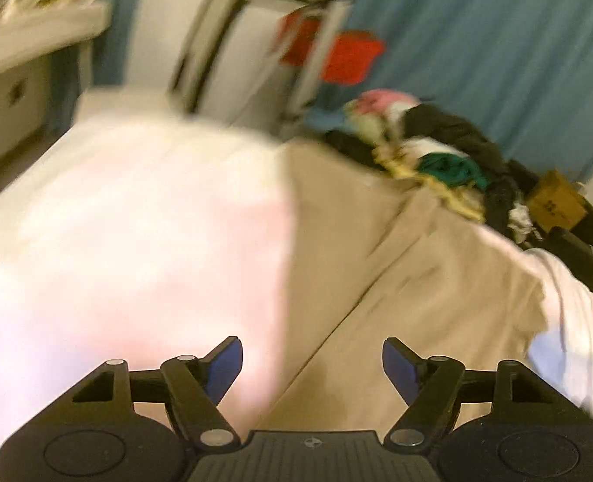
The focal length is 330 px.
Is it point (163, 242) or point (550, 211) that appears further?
point (550, 211)

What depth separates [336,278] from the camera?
0.33 m

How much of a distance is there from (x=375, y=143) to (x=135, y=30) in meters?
1.28

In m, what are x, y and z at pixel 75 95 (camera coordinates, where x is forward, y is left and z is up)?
(1.223, 1.128, 0.756)

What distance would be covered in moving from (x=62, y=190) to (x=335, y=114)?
1.08 m

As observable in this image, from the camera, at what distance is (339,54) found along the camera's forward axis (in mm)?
913

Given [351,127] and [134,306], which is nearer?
[134,306]

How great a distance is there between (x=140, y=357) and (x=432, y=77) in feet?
4.77

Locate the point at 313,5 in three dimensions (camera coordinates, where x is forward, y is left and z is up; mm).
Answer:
(735, -39, 675)

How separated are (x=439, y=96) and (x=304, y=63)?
75.7cm

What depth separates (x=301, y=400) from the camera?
0.23m

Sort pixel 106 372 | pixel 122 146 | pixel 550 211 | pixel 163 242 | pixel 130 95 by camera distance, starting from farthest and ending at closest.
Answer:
1. pixel 550 211
2. pixel 130 95
3. pixel 122 146
4. pixel 163 242
5. pixel 106 372

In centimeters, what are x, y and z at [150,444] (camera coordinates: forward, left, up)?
(5.1, 3.1, -4.1)

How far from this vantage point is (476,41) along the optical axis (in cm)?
102.8

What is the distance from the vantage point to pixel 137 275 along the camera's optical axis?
10.46 inches

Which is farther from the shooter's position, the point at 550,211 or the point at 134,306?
the point at 550,211

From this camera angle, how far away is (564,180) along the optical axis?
113.0cm

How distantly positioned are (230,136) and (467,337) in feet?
1.43

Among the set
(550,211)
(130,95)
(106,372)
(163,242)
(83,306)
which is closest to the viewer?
(106,372)

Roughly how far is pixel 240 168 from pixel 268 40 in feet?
3.67

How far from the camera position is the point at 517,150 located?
1291mm

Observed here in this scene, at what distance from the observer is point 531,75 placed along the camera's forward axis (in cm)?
103.9

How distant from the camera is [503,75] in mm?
1090
